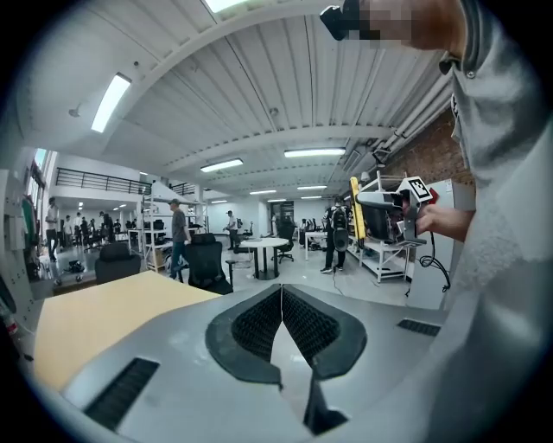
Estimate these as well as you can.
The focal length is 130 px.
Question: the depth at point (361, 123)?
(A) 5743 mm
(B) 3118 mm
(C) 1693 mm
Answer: (C) 1693 mm

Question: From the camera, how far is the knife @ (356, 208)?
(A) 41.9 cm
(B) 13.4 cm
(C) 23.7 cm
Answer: (C) 23.7 cm

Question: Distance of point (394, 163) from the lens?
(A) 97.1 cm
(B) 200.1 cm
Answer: (B) 200.1 cm

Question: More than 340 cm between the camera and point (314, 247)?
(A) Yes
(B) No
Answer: (A) Yes

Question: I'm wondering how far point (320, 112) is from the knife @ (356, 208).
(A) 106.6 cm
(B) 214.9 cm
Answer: (B) 214.9 cm

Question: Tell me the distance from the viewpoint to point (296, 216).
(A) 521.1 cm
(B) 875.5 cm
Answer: (A) 521.1 cm

